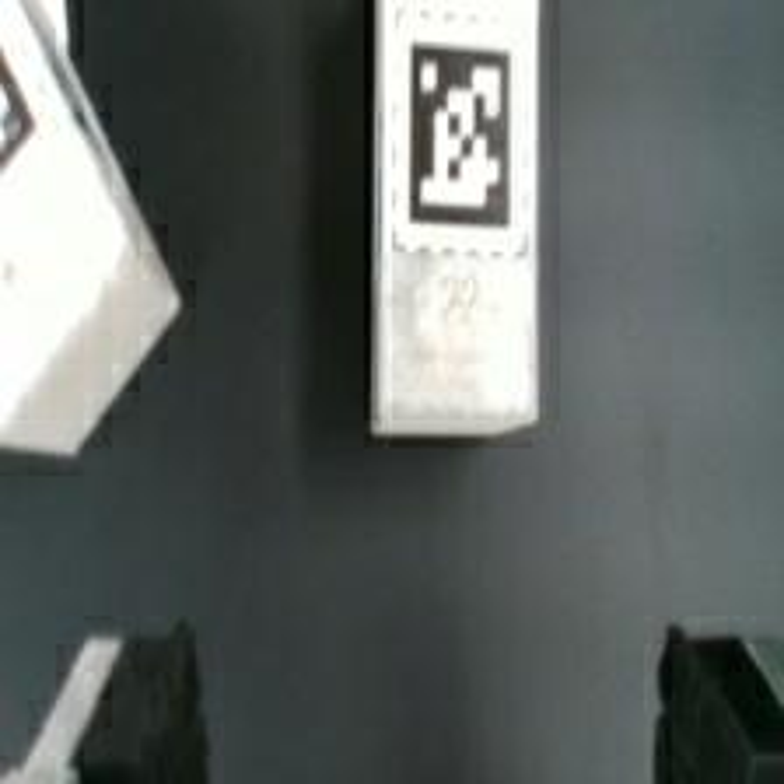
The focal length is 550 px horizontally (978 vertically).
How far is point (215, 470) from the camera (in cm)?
12.6
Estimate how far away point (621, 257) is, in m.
0.139
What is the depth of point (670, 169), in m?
0.141
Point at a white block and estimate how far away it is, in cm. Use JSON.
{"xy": [456, 257], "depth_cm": 10.3}
